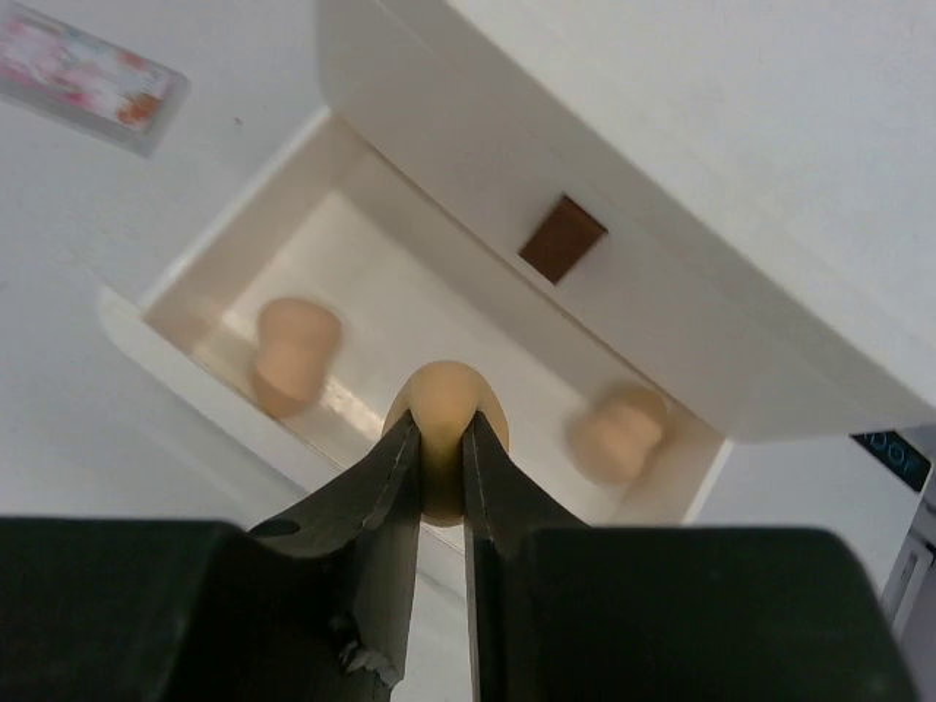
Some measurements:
- the brown handle width across: 0.020 metres.
- camera-to-peach sponge distance: 0.133 metres.
- the brown handle camera range: 0.206 metres.
